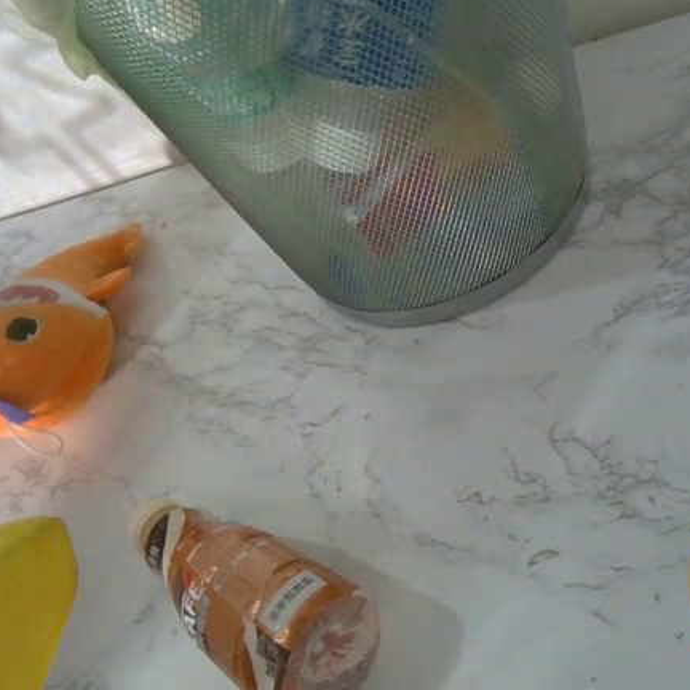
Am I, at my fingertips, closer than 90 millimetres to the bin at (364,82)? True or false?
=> False
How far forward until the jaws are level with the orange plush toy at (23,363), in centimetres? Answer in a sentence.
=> Moving straight along its axis, the tool tip reaches the level of the orange plush toy at (23,363) after 29.2 centimetres.
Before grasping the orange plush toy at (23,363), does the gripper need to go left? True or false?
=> True
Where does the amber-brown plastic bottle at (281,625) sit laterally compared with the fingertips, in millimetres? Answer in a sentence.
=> In the left-right direction, the amber-brown plastic bottle at (281,625) is displaced from the claw by 40 millimetres left.
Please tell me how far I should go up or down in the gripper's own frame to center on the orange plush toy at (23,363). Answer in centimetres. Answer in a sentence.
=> The up/down move of the end effector in its own frame that lines it up with the orange plush toy at (23,363) is 13.3 centimetres down.
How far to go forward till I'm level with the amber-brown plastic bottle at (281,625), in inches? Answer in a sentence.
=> To be level with the amber-brown plastic bottle at (281,625), the gripper must still advance 4.0 inches.
